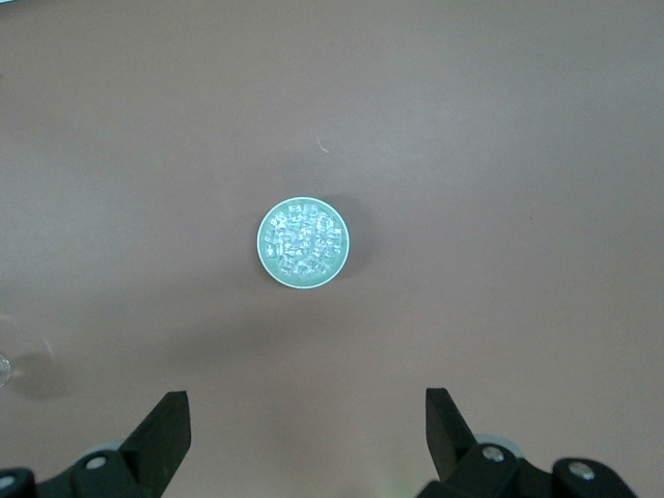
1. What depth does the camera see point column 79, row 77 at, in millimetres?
612 mm
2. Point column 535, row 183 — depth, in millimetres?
623 mm
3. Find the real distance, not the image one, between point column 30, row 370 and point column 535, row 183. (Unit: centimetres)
88.4 cm
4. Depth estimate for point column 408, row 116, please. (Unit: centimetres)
61.3 cm
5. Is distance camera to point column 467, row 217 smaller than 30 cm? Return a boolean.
false
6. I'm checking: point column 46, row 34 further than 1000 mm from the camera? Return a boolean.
false
